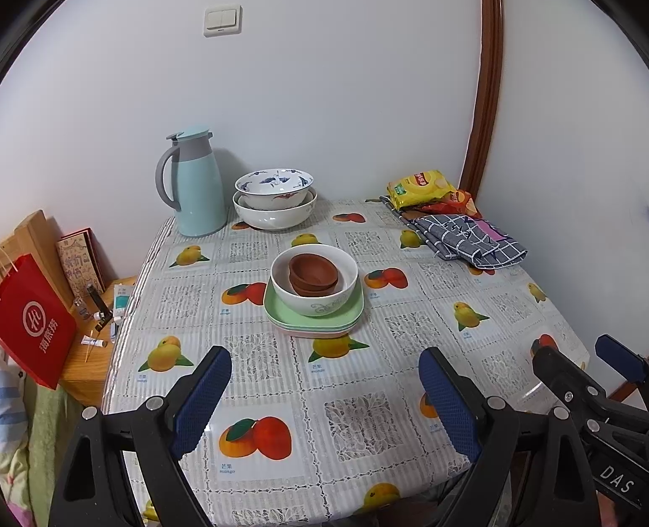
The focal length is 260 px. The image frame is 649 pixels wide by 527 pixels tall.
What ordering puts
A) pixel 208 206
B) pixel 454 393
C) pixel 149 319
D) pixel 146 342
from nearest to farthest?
pixel 454 393 → pixel 146 342 → pixel 149 319 → pixel 208 206

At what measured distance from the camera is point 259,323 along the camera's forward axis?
36.8 cm

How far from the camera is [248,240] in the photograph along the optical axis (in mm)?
540

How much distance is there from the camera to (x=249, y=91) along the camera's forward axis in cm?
51.3

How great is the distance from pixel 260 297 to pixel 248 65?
546 mm

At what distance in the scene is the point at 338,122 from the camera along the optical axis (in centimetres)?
62.0

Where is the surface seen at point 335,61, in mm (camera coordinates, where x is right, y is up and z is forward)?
(27, 520, 514)

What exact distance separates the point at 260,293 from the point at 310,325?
0.421 feet

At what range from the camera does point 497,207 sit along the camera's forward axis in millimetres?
716

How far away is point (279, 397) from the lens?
0.905 ft

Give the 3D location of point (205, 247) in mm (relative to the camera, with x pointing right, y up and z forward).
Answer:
(-253, 37, 510)

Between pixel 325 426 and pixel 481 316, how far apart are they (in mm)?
330

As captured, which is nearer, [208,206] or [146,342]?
[146,342]

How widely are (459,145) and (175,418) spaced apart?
96.3 cm

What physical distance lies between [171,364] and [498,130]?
3.417 feet

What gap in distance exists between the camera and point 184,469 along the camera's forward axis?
18.4 cm

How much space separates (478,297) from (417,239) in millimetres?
205

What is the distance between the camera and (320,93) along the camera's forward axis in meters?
0.561

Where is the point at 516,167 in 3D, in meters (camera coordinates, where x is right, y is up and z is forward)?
(0.595, 0.311, 0.601)

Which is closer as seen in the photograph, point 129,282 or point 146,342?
point 146,342

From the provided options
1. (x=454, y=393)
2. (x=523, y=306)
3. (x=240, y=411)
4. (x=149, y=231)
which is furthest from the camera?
(x=149, y=231)

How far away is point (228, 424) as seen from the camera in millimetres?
240

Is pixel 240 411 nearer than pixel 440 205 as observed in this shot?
Yes
